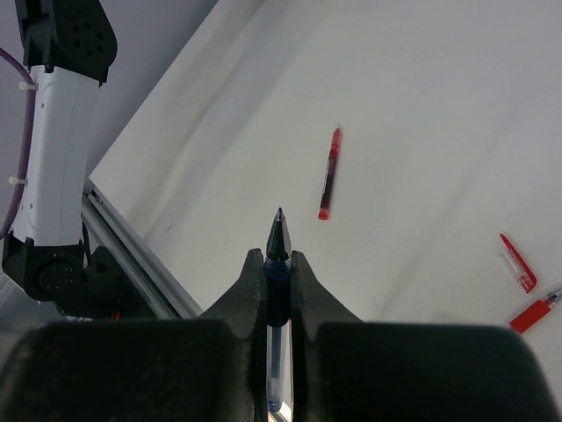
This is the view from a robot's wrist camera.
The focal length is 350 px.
Please tell me the depth of the surface at column 97, row 308 as seen from the camera. About 44 cm.
Which one is less deep in the scene, the surface at column 270, row 298 or the surface at column 313, row 17? The surface at column 270, row 298.
How big is the depth gap between the surface at column 262, row 138 and the surface at column 433, row 54? About 8 cm.
Range to the surface at column 497, row 40? About 36 cm.
What distance is the surface at column 286, row 134 from the camera at? About 45 cm.
